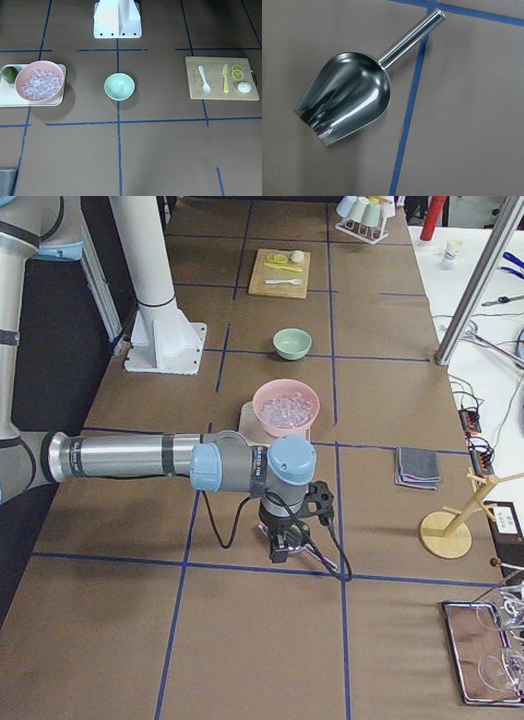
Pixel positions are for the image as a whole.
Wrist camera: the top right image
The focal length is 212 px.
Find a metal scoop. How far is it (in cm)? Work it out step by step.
Position in the image: (347, 95)
Endpoints: (311, 128), (439, 10)
Apparent span = sqrt((439 - 311)^2 + (128 - 10)^2) = 174 px
Physical span ≈ 22.9 cm
Depth = focal length * physical span / apparent span = 212 * 22.9 / 174 = 27.9 cm
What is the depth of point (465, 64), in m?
0.304
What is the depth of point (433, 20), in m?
0.245
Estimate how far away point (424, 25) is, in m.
0.247
